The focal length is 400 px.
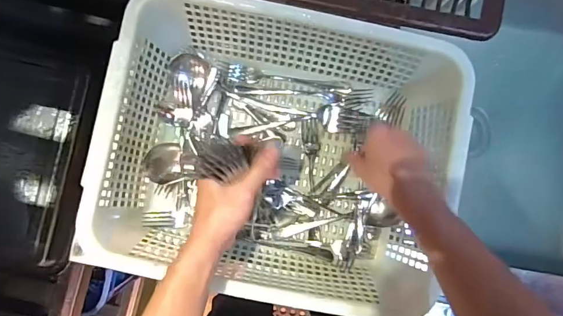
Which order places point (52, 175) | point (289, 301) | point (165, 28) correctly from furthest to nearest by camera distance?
point (52, 175)
point (165, 28)
point (289, 301)

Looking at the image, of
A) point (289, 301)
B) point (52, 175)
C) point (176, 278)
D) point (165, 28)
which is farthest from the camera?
point (52, 175)

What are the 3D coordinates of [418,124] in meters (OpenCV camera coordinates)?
(0.196, -0.048, 0.572)

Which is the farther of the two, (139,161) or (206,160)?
(139,161)

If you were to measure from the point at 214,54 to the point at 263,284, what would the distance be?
327 millimetres

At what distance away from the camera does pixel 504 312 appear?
0.33 metres

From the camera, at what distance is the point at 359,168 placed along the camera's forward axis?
497 millimetres

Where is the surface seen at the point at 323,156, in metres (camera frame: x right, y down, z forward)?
(0.064, -0.002, 0.597)

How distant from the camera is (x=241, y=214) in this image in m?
0.41

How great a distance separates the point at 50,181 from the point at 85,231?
26.9cm

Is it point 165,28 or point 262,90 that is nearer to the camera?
point 165,28

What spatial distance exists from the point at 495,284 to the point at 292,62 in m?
0.39

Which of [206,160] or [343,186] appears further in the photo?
[343,186]

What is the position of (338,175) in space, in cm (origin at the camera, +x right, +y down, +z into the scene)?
(8.4, 2.7, 58.7)

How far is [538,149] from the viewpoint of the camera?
2.787 feet

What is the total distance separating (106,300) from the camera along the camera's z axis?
2.679 feet

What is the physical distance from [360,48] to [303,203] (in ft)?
0.75

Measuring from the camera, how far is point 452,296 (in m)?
0.36

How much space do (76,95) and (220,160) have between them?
429 millimetres

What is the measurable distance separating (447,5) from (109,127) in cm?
43.8

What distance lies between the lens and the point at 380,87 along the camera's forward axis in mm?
591

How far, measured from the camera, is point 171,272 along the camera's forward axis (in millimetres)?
378

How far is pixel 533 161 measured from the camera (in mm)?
855
